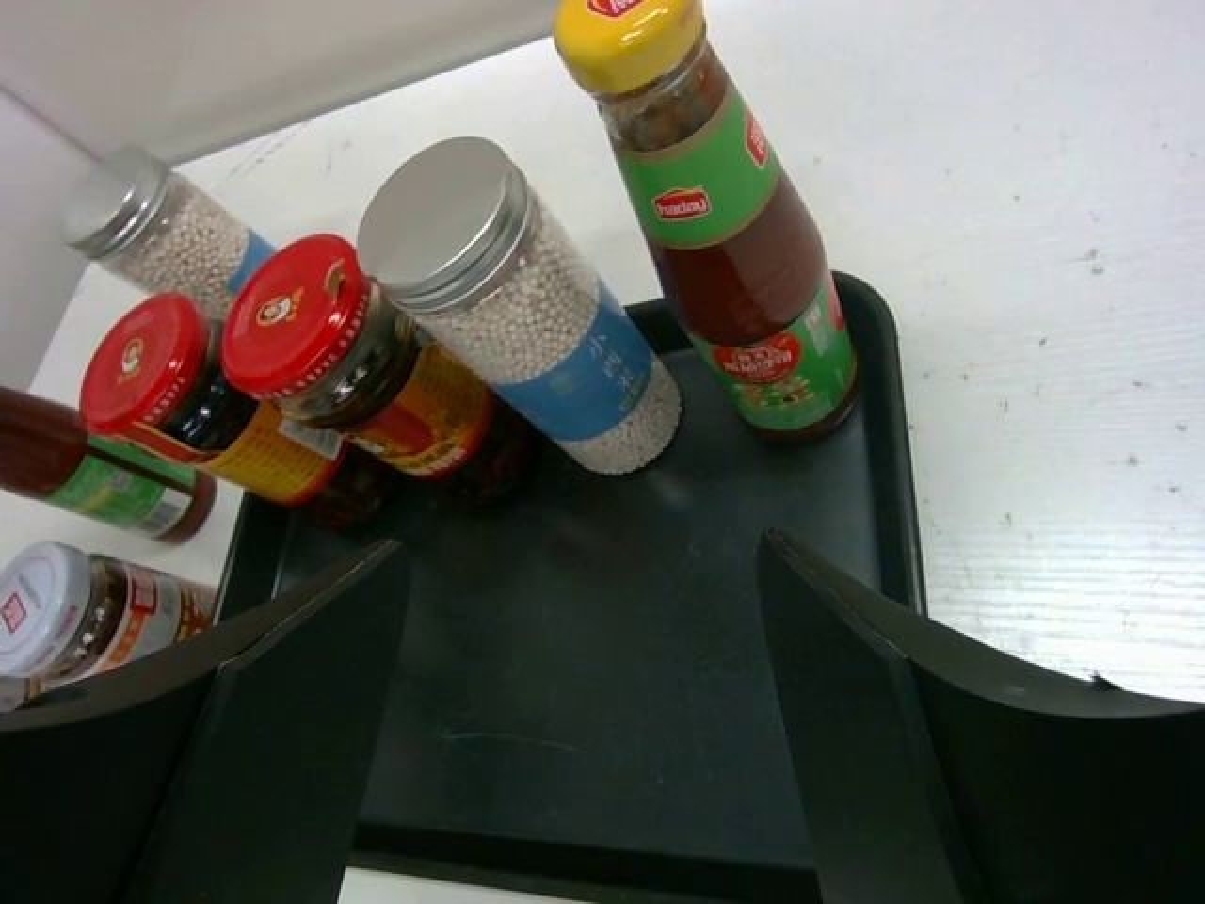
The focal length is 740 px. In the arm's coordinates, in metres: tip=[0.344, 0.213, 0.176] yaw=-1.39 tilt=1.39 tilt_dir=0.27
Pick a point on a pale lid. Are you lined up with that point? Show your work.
Pale lid: pixel (48, 579)
Where the gripper would land if it went straight down: (777, 691)
Offset right in the picture ≈ -0.301 m
Offset up in the picture ≈ 0.059 m
Picture right, in the arm's axes = (cos(yaw), sin(yaw)) = (cos(-1.39), sin(-1.39)) = (0.180, -0.984)
Picture up, in the arm's axes = (-sin(yaw), cos(yaw)) = (0.984, 0.180)
Move = offset right × picture right + offset up × picture up = -0.301 × (0.180, -0.984) + 0.059 × (0.984, 0.180) = (0.004, 0.307) m
Target = tip + move = (0.344, 0.213) + (0.004, 0.307) = (0.348, 0.520) m
Length of the move = √(0.004² + 0.307²) = 0.307 m
Lined up (within 0.02 m)? 0.307 ≥ 0.02, so no
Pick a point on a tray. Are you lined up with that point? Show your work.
Tray: pixel (584, 744)
Where the gripper would land if it went straight down: (777, 691)
Offset right in the picture ≈ -0.079 m
Offset up in the picture ≈ -0.014 m
Picture right, in the arm's axes = (cos(yaw), sin(yaw)) = (cos(-1.39), sin(-1.39)) = (0.180, -0.984)
Picture up, in the arm's axes = (-sin(yaw), cos(yaw)) = (0.984, 0.180)
Move = offset right × picture right + offset up × picture up = -0.079 × (0.180, -0.984) + (-0.014) × (0.984, 0.180) = (-0.028, 0.075) m
Target = tip + move = (0.344, 0.213) + (-0.028, 0.075) = (0.316, 0.288) m
Length of the move = √((-0.028)² + 0.075²) = 0.080 m
Lined up (within 0.02 m)? 0.080 ≥ 0.02, so no
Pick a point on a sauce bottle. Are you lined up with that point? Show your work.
Sauce bottle: pixel (729, 230)
Where the gripper would land if it went straight down: (777, 691)
Offset right in the picture ≈ 0.033 m (measured in the arm's xy plane; from this camera angle, the point appears left of the landing spot)
Offset up in the picture ≈ 0.095 m
Picture right, in the arm's axes = (cos(yaw), sin(yaw)) = (cos(-1.39), sin(-1.39)) = (0.180, -0.984)
Picture up, in the arm's axes = (-sin(yaw), cos(yaw)) = (0.984, 0.180)
Move = offset right × picture right + offset up × picture up = 0.033 × (0.180, -0.984) + 0.095 × (0.984, 0.180) = (0.099, -0.015) m
Target = tip + move = (0.344, 0.213) + (0.099, -0.015) = (0.443, 0.198) m
Length of the move = √(0.099² + (-0.015)²) = 0.100 m
Lined up (within 0.02 m)? 0.100 ≥ 0.02, so no
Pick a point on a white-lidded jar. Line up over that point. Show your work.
White-lidded jar: pixel (462, 245)
Where the gripper would land if it went straight down: (777, 691)
Offset right in the picture ≈ -0.039 m
Offset up in the picture ≈ 0.101 m
Picture right, in the arm's axes = (cos(yaw), sin(yaw)) = (cos(-1.39), sin(-1.39)) = (0.180, -0.984)
Picture up, in the arm's axes = (-sin(yaw), cos(yaw)) = (0.984, 0.180)
Move = offset right × picture right + offset up × picture up = -0.039 × (0.180, -0.984) + 0.101 × (0.984, 0.180) = (0.092, 0.057) m
Target = tip + move = (0.344, 0.213) + (0.092, 0.057) = (0.436, 0.270) m
Length of the move = √(0.092² + 0.057²) = 0.108 m
Lined up before the move (within 0.02 m)? 0.108 ≥ 0.02, so no
